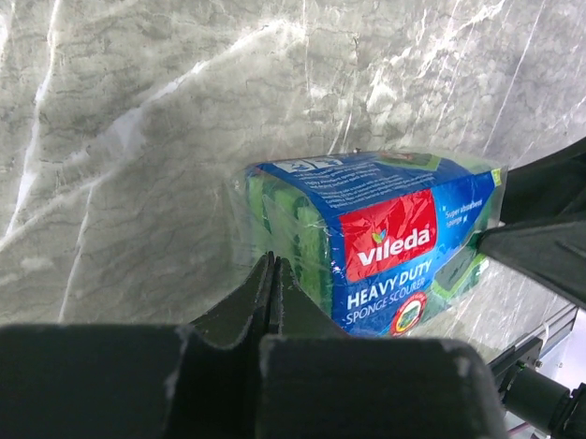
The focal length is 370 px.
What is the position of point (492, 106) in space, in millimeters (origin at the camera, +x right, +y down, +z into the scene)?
(157, -89, 287)

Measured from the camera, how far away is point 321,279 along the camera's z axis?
133 millimetres

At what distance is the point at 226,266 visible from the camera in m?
0.17

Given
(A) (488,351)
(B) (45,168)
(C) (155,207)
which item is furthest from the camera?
(A) (488,351)

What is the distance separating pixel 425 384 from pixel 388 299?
4.80 inches

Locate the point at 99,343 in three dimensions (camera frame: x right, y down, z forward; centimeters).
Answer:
(-1.8, 1.1, 3.3)

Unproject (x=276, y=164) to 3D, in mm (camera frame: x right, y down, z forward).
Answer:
(-7, -25, 165)

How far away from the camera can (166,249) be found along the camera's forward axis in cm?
15.3

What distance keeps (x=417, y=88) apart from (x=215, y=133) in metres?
0.14

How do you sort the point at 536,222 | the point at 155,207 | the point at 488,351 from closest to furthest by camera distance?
the point at 155,207 < the point at 536,222 < the point at 488,351

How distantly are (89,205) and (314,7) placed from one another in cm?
12.8

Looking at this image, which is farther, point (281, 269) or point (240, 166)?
point (240, 166)

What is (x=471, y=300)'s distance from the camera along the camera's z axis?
36.1 cm

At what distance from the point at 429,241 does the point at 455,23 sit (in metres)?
0.16

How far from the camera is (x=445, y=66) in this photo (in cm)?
23.7

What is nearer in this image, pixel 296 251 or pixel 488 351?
pixel 296 251

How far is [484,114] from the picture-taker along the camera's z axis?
282mm

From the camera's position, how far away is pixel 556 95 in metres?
0.36

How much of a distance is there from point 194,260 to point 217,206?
0.087ft

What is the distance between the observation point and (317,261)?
0.13 meters

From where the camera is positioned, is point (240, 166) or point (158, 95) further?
point (240, 166)

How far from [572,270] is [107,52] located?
0.23m

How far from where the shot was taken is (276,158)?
0.576 ft
